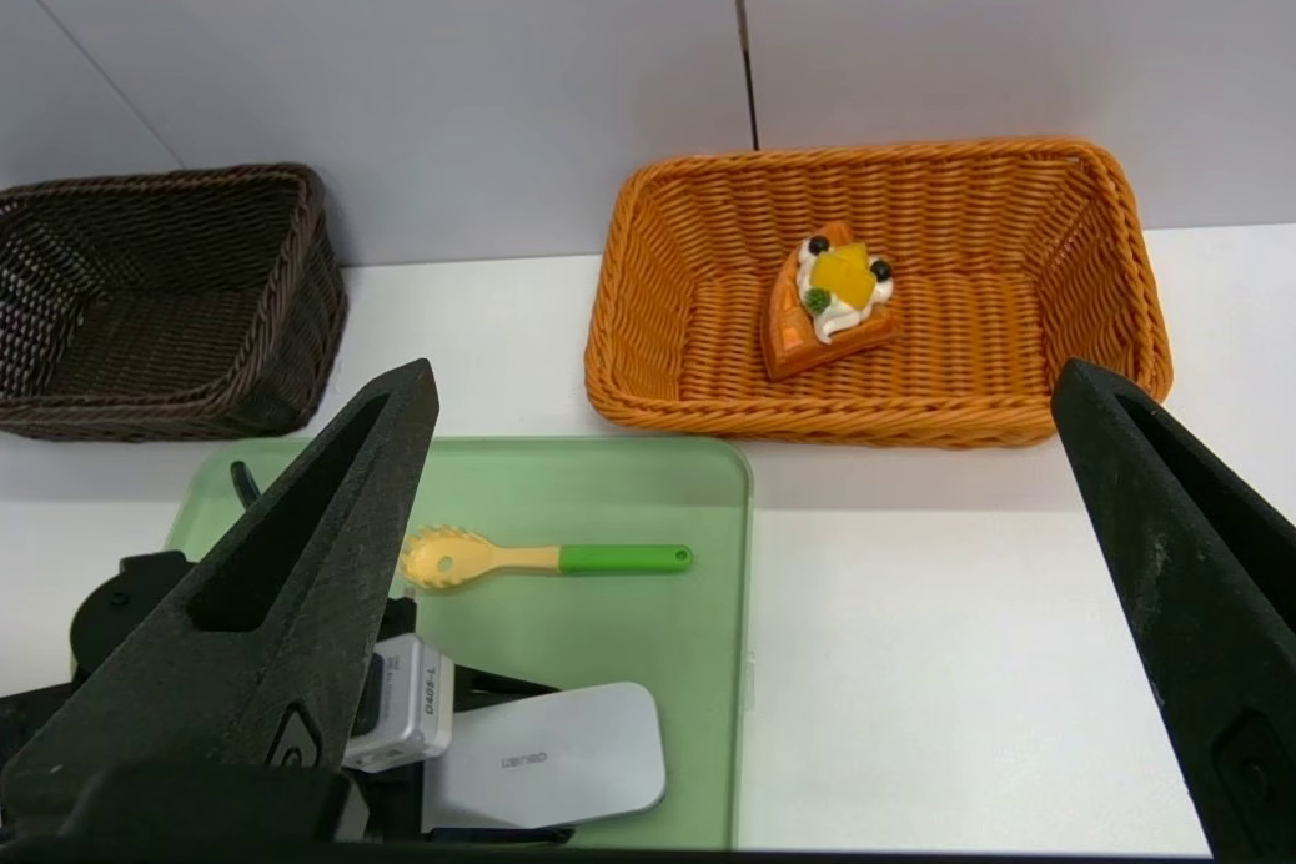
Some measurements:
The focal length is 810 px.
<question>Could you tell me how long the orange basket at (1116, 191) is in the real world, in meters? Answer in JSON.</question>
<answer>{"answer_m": 0.299}</answer>
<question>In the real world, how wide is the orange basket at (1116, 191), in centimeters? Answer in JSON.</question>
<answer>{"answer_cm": 18.3}</answer>
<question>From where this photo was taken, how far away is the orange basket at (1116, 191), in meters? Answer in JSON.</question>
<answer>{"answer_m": 0.449}</answer>
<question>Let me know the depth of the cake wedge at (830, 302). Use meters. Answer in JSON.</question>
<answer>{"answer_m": 0.468}</answer>
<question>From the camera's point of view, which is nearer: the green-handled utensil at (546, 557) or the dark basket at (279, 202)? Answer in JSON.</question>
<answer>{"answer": "green-handled utensil"}</answer>
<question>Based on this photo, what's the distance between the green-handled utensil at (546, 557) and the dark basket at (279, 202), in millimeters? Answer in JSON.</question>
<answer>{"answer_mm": 324}</answer>
